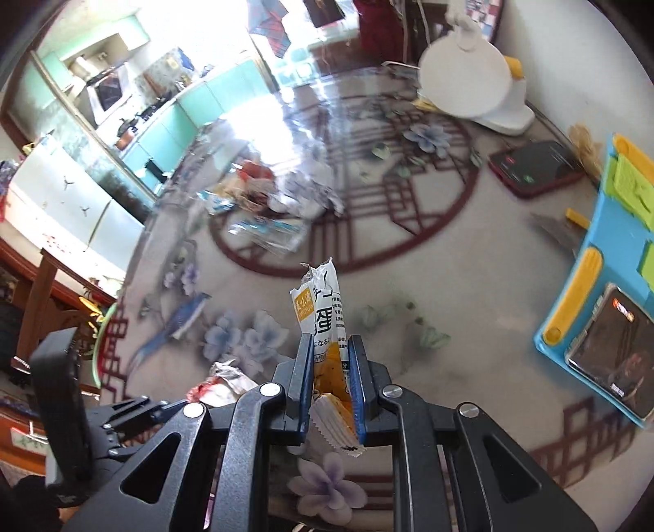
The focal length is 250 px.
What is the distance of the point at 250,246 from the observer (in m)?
0.321

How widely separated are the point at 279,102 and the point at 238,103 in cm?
227.5

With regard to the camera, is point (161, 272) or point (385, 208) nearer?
point (385, 208)

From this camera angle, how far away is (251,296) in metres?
0.283

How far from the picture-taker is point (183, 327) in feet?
0.969

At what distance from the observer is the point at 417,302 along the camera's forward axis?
22.3cm

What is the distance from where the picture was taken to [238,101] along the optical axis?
2107mm

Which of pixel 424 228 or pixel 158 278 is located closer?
pixel 424 228

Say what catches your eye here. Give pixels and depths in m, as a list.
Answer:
- kitchen (155, 102): 1.848 m

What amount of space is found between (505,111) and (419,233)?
287mm

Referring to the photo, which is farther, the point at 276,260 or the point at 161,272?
the point at 161,272

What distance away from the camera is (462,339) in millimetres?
195

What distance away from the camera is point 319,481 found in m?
0.169

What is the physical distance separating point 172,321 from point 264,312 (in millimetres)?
160

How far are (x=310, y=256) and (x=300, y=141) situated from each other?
0.259 meters

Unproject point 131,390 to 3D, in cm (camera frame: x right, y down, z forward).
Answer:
(-31.1, 17.8, 27.8)

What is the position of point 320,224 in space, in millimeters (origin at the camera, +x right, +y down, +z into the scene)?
(-9, -64, 299)

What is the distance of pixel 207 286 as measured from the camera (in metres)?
0.314
